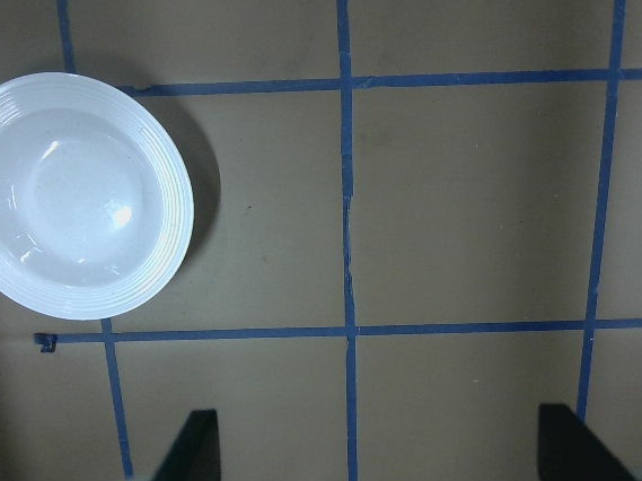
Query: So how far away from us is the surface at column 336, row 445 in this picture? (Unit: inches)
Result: That's 22.2 inches.
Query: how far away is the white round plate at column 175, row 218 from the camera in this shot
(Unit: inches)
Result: I'd estimate 18.8 inches.
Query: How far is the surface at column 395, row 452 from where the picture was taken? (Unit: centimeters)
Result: Somewhere near 56.3 centimeters.
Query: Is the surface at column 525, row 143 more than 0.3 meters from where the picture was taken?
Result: Yes.
